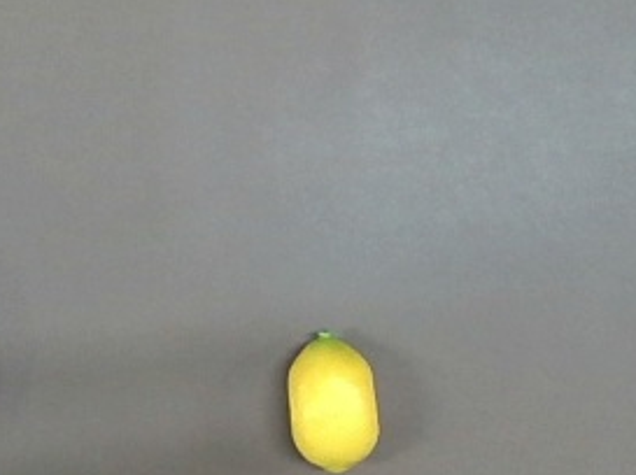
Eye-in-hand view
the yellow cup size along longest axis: No yellow cup in this image
